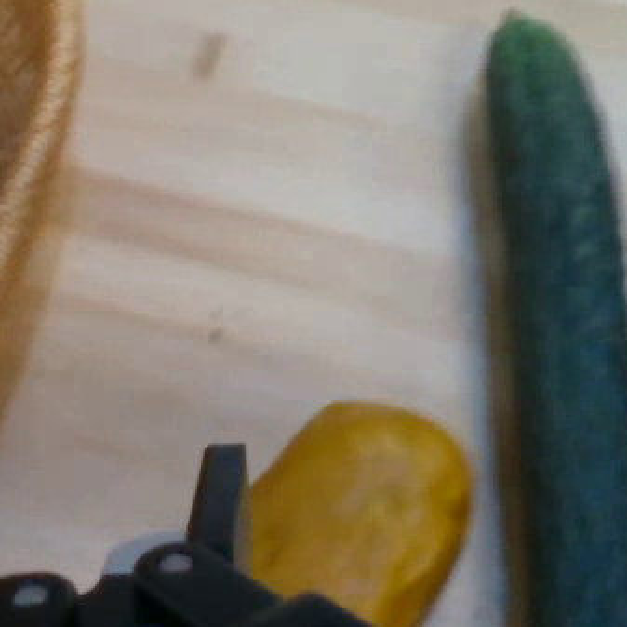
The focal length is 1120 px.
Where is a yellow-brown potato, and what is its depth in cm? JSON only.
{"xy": [360, 512], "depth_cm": 28.4}
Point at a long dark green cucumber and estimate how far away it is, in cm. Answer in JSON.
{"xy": [557, 196], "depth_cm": 34.8}
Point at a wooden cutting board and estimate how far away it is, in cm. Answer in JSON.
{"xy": [255, 253], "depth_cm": 39.1}
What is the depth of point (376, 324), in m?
0.377
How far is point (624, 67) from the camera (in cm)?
41.6
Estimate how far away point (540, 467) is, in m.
0.319
